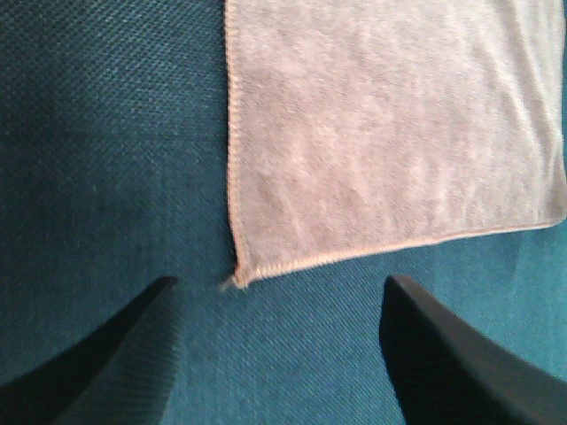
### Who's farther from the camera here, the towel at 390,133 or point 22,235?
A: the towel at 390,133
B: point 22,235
A

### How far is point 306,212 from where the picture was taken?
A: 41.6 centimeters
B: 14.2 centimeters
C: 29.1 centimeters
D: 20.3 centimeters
D

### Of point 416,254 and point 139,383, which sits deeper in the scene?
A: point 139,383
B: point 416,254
B

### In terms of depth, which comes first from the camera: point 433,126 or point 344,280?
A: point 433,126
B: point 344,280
B

